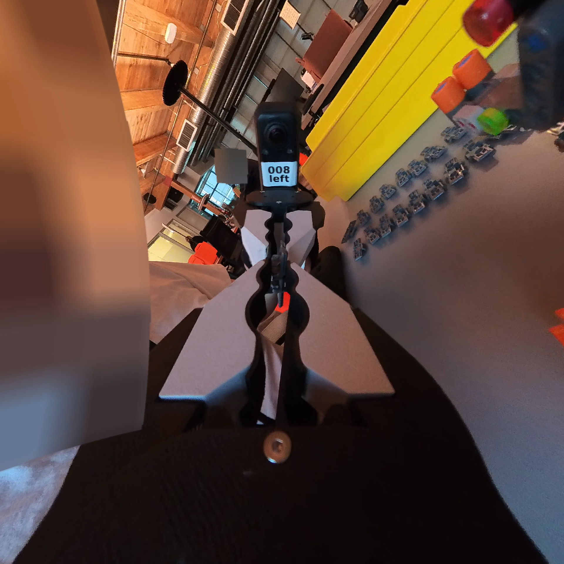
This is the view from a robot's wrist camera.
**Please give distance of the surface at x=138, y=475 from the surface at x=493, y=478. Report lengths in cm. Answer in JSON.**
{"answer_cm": 15.0}

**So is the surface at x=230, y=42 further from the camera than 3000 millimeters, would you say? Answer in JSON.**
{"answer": true}

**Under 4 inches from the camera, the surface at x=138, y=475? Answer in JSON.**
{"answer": true}

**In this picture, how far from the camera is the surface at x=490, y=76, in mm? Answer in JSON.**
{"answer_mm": 78}

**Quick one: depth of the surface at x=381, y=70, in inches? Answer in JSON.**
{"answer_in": 11.5}

